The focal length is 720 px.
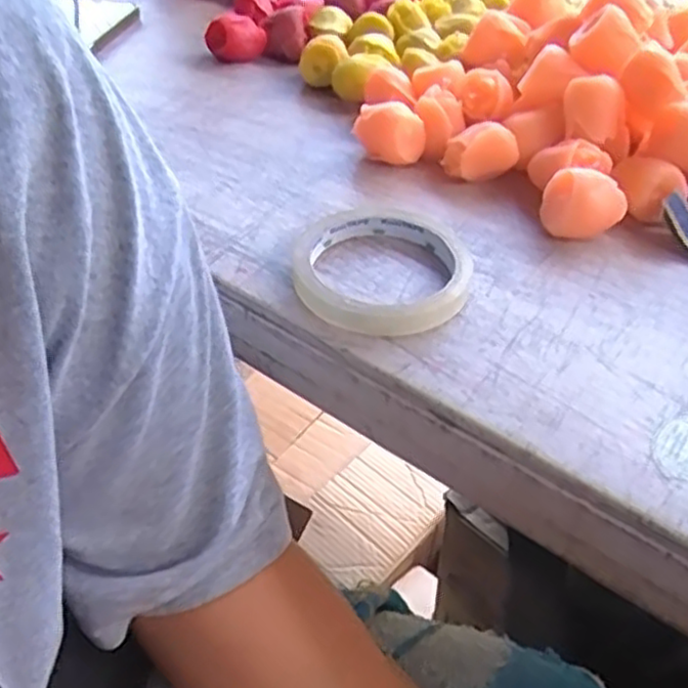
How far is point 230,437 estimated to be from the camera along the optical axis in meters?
0.31

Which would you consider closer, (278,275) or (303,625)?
(303,625)

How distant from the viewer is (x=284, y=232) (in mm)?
407

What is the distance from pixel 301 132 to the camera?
0.50 meters

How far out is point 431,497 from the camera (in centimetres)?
89.3

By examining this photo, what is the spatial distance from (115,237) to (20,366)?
1.97 inches

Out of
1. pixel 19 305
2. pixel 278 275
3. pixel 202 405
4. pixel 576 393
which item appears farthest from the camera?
pixel 278 275

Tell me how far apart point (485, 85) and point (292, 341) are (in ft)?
0.75

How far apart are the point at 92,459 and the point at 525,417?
17.8cm

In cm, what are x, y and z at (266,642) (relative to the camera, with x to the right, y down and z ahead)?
(-3.5, 13.5, 32.5)

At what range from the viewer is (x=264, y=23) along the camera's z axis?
0.59 meters

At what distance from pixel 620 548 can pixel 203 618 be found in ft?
0.61

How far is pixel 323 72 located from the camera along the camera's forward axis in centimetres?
54.9

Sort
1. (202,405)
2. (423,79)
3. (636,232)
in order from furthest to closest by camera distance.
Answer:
(423,79), (636,232), (202,405)

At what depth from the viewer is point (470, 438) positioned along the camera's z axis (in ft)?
1.03

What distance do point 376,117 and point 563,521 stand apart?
10.58 inches

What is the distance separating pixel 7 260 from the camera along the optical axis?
19.2 cm

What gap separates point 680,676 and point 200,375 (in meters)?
0.45

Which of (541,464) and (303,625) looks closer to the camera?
(541,464)

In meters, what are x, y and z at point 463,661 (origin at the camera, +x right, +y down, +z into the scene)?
(0.067, 0.178, 0.403)

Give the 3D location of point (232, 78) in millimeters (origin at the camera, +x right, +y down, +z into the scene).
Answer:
(-86, -206, 558)

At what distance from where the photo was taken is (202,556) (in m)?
0.32

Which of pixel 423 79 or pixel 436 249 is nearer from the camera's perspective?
pixel 436 249
